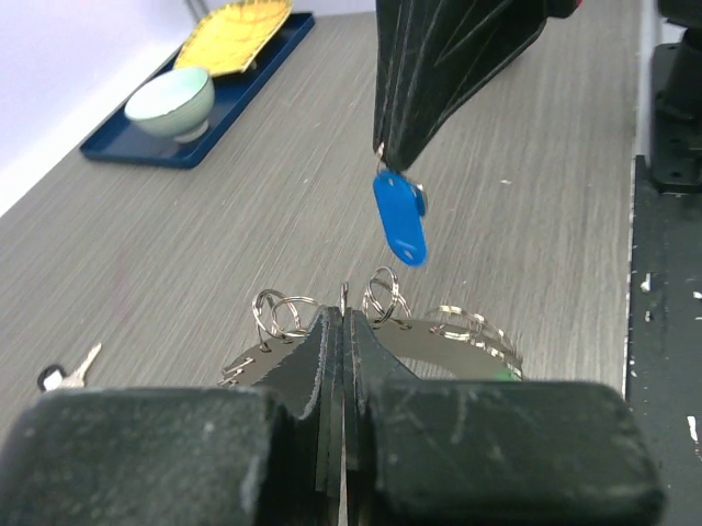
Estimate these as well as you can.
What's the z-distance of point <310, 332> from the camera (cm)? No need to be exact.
12 centimeters
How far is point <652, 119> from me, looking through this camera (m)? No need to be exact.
0.37 meters
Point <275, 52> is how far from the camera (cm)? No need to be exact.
64 centimeters
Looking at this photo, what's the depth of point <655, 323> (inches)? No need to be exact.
11 inches
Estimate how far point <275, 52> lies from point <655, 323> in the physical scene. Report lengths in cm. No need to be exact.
59 centimeters
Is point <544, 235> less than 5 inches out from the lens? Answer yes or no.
No
